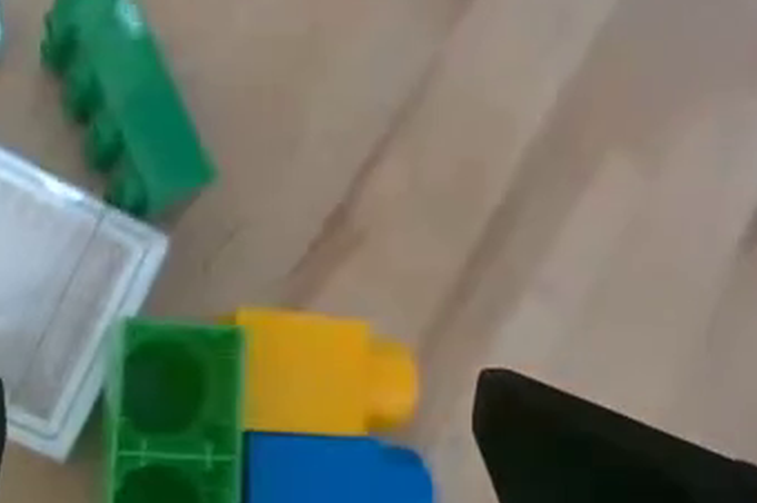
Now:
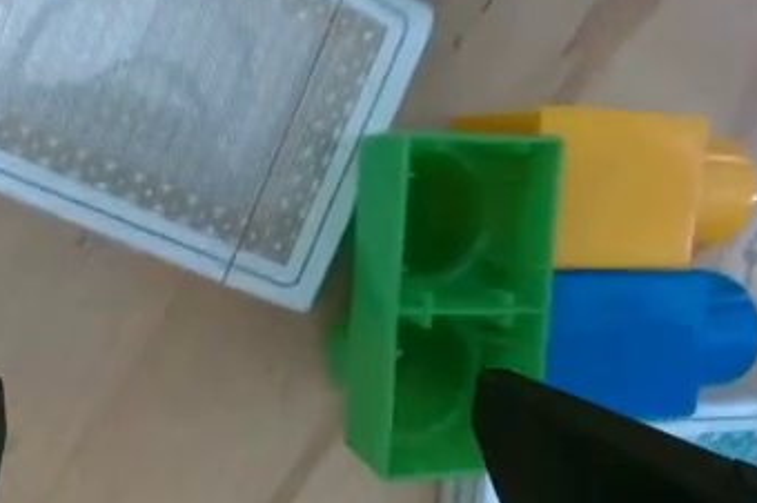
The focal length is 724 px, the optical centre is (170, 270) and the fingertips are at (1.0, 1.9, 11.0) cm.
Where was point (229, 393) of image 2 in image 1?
out of view
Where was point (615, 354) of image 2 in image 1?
out of view
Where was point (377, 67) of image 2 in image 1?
[124, 276]
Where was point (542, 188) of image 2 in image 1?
[234, 363]
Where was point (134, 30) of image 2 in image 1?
out of view
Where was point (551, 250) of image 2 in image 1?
[238, 410]
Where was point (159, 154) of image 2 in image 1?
out of view
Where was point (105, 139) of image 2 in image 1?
out of view
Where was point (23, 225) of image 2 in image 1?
out of view
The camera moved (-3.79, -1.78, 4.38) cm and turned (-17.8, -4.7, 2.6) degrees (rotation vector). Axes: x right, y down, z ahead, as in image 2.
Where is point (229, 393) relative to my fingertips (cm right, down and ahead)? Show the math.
Match in image 1: out of view, so can't triangulate
Estimated depth: about 16.4 cm
Right of the camera = (x - centre x) * depth / focal length = (229 - 170) * 16.4 / 724 = 1.3 cm
Down from the camera = (y - centre y) * depth / focal length = (393 - 270) * 16.4 / 724 = 2.8 cm
From the fingertips = (right, down, depth) - fingertips = (1.3, 2.8, 16.4) - (1.0, 1.9, 11.0) = (0.3, 0.9, 5.4) cm
If I closed now, would that point be between the fingertips? no
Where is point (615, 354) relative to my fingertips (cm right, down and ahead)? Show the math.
Match in image 1: out of view, so can't triangulate
Estimated depth: about 14.4 cm
Right of the camera: about 9.0 cm
Down from the camera: about 1.7 cm
From the fingertips = (right, down, depth) - fingertips = (9.0, 1.7, 14.4) - (1.0, 1.9, 11.0) = (8.0, -0.2, 3.4) cm
If I closed now, would that point be between the fingertips? no
